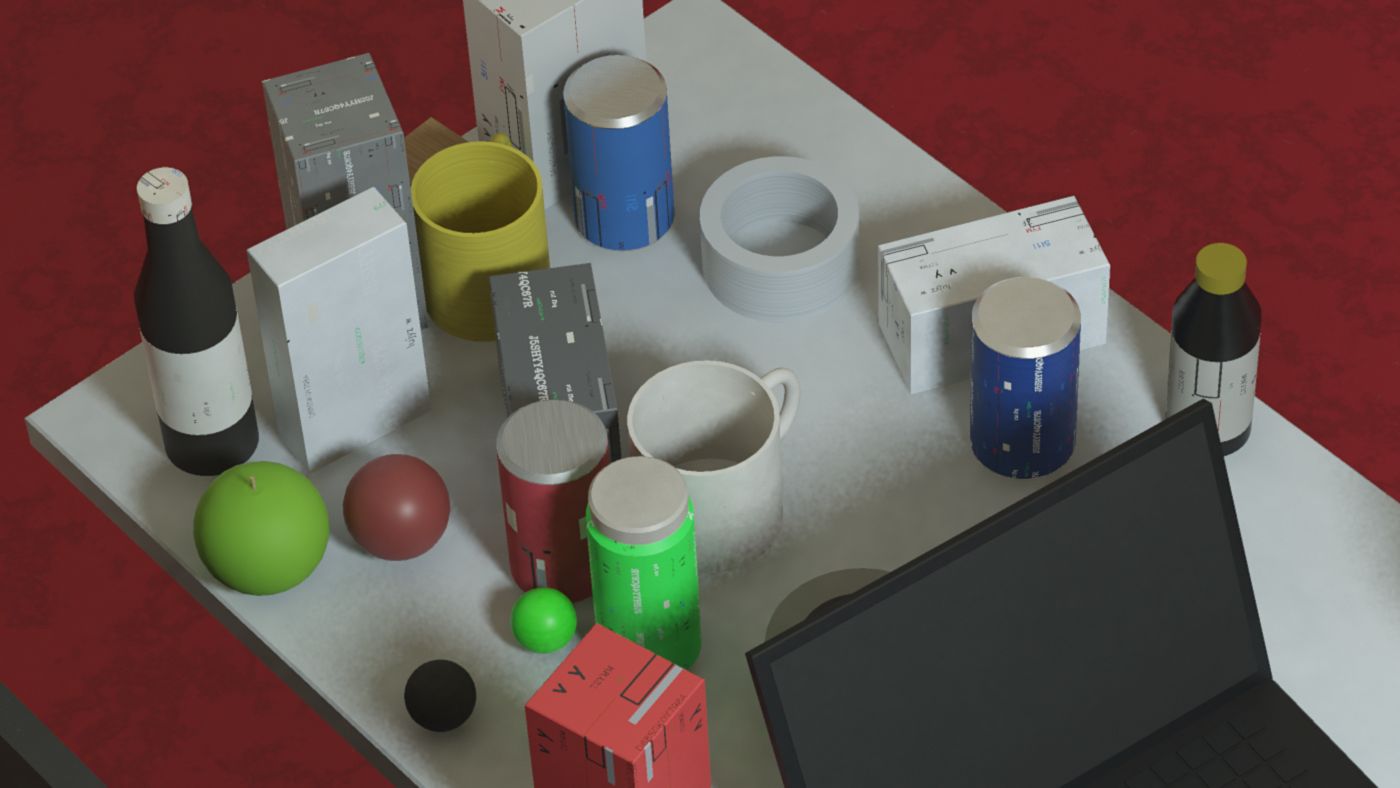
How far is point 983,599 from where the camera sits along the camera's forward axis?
7.700 ft

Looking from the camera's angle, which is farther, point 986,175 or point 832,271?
point 986,175

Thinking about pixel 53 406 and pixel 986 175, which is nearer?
pixel 53 406

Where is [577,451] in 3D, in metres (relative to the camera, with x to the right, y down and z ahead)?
(-0.072, 0.034, 2.471)

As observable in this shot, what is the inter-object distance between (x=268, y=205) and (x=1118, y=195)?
805mm

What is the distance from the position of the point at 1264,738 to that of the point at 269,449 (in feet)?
2.142

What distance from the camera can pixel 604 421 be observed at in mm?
2549

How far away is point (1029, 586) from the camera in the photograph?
7.746 feet

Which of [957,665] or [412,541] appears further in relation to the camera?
[412,541]

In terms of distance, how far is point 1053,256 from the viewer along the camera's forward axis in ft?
8.605

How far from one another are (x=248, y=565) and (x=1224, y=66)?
1.776 metres

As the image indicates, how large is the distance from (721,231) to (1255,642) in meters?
0.458

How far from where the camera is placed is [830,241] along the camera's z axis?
8.779ft

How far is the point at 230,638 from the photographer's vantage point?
364.0 cm

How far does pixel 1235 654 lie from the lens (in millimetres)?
2458

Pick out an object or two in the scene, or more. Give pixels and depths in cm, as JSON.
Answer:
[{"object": "ball", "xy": [543, 620], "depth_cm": 249.8}, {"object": "can", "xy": [1024, 377], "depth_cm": 252.4}]

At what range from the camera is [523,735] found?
2487mm

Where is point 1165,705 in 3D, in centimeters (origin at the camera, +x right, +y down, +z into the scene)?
(27.1, 18.2, 244.3)
